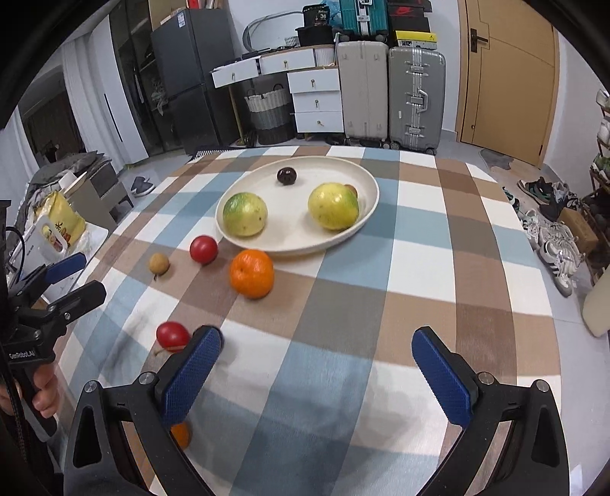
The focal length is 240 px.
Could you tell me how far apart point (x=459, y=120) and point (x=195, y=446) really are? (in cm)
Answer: 220.9 cm
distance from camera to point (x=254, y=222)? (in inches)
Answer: 9.0 in
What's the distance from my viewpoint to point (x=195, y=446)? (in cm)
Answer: 12.0 cm
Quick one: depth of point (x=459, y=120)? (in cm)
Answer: 137.2 cm
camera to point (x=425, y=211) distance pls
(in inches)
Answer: 10.2 in
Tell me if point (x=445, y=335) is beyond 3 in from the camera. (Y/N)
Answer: Y
